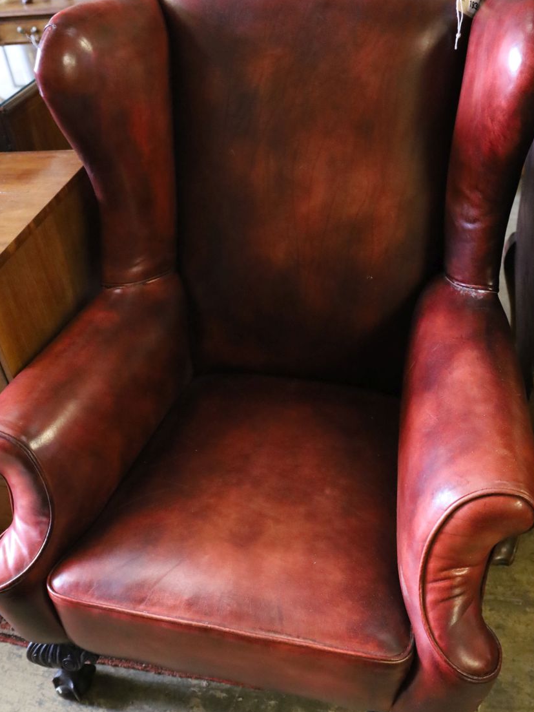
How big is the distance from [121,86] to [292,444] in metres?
0.63

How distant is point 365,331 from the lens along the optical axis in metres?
1.22

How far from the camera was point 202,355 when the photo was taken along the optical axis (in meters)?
1.32

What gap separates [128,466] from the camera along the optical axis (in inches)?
43.6

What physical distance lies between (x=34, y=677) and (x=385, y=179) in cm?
109

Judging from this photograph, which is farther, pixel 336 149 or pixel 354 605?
pixel 336 149

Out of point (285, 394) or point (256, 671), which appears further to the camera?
point (285, 394)

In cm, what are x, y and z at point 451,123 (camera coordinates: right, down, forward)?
(29, -37, 109)

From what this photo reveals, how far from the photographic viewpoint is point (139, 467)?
3.69 ft

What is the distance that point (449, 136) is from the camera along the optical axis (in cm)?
109

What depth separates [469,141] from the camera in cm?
102

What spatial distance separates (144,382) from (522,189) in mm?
1113

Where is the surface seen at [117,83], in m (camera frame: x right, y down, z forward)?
(-0.23, -0.43, 1.07)

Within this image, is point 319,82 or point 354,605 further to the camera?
point 319,82

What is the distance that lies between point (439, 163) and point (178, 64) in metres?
0.47

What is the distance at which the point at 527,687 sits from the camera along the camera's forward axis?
119cm

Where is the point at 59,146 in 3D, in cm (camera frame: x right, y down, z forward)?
(-47, -47, 155)

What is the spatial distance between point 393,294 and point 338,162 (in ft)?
0.79

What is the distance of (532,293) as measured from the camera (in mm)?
1321

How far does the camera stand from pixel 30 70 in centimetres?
149

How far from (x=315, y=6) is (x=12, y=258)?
0.62 meters
